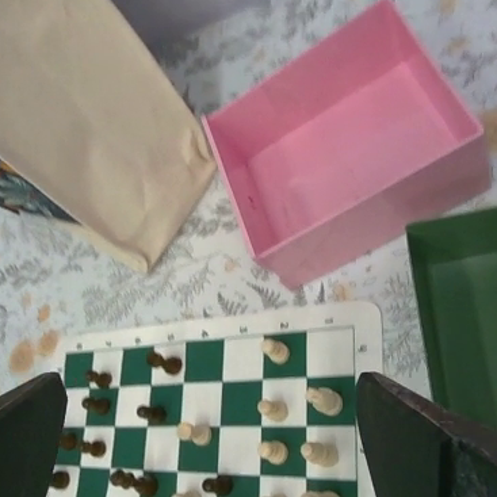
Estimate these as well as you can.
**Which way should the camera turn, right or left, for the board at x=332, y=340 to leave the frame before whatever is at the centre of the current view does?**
Left

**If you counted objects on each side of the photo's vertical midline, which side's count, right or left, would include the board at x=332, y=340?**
Right

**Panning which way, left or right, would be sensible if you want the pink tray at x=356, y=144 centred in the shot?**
Right

